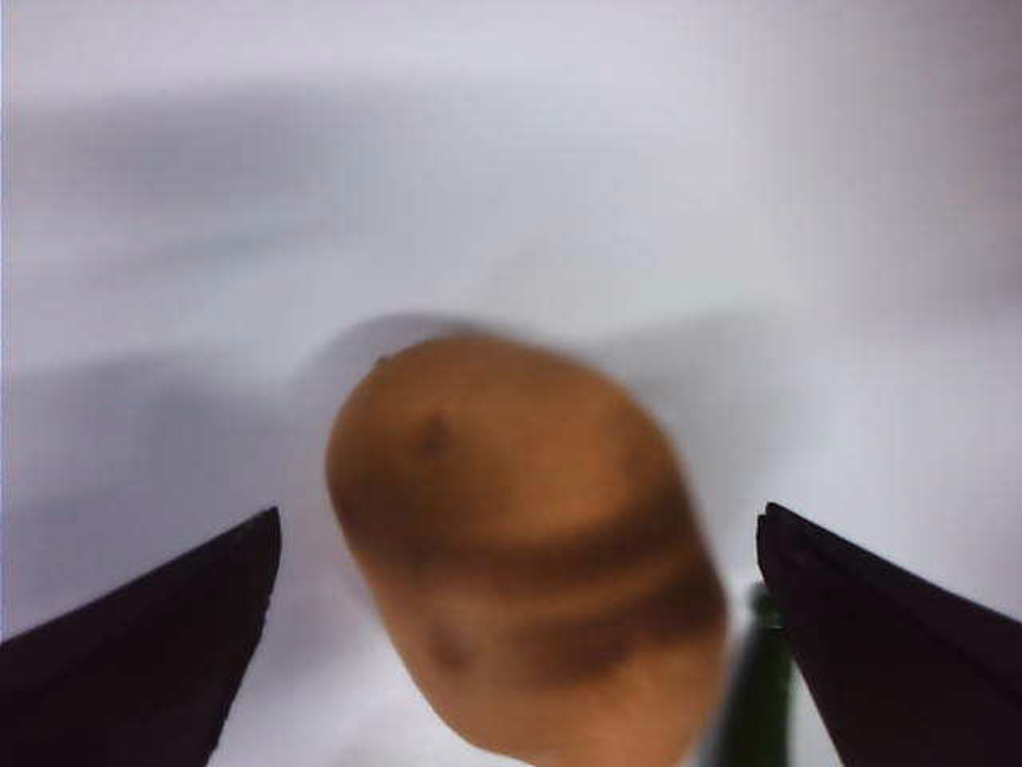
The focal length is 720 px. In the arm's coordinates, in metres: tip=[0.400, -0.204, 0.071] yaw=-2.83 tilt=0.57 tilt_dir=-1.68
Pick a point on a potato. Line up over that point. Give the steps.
Potato: pixel (527, 552)
Where the gripper would land: (522, 531)
Gap right in the image ≈ -0.002 m
Gap up in the image ≈ -0.003 m
Image right, in the arm's axes = (cos(yaw), sin(yaw)) = (cos(-2.83), sin(-2.83)) = (-0.952, -0.307)
Image up, in the arm's axes = (-sin(yaw), cos(yaw)) = (0.307, -0.952)
Move = gap right · image right + gap up · image up = -0.002 · (-0.952, -0.307) + (-0.003) · (0.307, -0.952) = (0.001, 0.003) m
Target = tip + move = (0.400, -0.204) + (0.001, 0.003) = (0.401, -0.201) m
Length of the move = √(0.001² + 0.003²) = 0.003 m
Lined up already (within 0.02 m)? 0.003 < 0.02, so yes
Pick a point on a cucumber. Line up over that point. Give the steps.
Cucumber: pixel (759, 687)
Where the gripper would land: (522, 531)
Gap right in the image ≈ 0.024 m
Gap up in the image ≈ -0.019 m
Image right, in the arm's axes = (cos(yaw), sin(yaw)) = (cos(-2.83), sin(-2.83)) = (-0.952, -0.307)
Image up, in the arm's axes = (-sin(yaw), cos(yaw)) = (0.307, -0.952)
Move = gap right · image right + gap up · image up = 0.024 · (-0.952, -0.307) + (-0.019) · (0.307, -0.952) = (-0.029, 0.011) m
Target = tip + move = (0.400, -0.204) + (-0.029, 0.011) = (0.371, -0.193) m
Length of the move = √((-0.029)² + 0.011²) = 0.031 m
Lined up already (within 0.02 m)? 0.031 ≥ 0.02, so no
